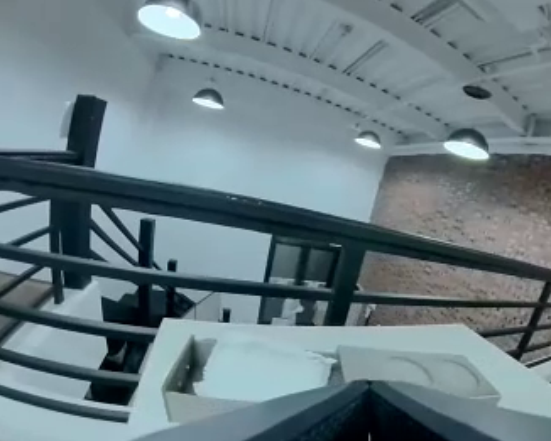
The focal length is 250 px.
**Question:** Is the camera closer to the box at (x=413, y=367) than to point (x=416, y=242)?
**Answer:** yep

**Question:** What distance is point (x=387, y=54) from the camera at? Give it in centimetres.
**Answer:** 294.5 centimetres

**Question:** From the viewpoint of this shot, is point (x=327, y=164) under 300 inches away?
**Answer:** yep

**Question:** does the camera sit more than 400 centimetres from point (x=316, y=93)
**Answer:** yep

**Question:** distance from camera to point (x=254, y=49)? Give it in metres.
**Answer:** 3.807 metres

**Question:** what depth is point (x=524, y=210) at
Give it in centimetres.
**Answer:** 235.2 centimetres

